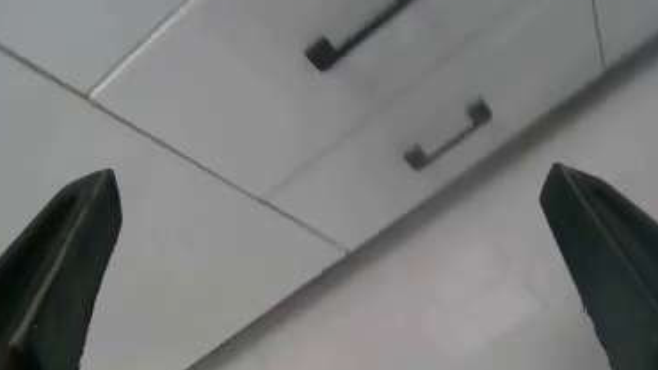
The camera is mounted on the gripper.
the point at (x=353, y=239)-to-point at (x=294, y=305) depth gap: 18.4 cm
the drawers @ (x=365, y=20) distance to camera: 47.7 cm
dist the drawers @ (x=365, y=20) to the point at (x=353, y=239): 32.1 cm
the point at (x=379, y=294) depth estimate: 86.3 cm
